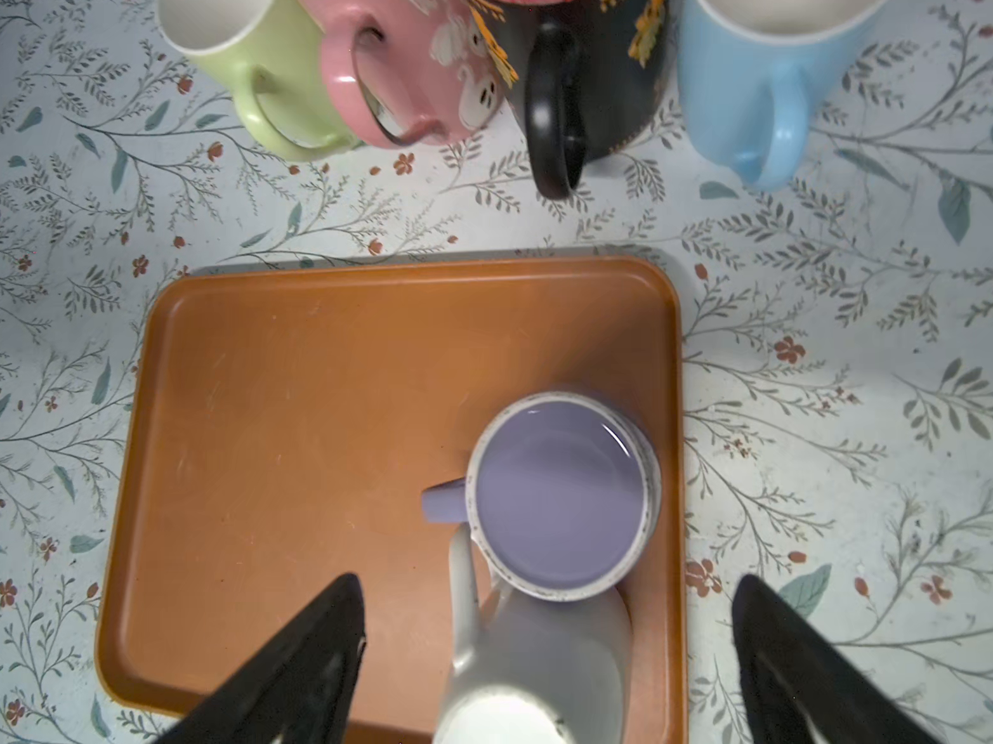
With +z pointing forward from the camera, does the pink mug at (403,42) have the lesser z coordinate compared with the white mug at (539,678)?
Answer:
no
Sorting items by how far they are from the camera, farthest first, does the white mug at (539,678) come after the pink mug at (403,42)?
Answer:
yes
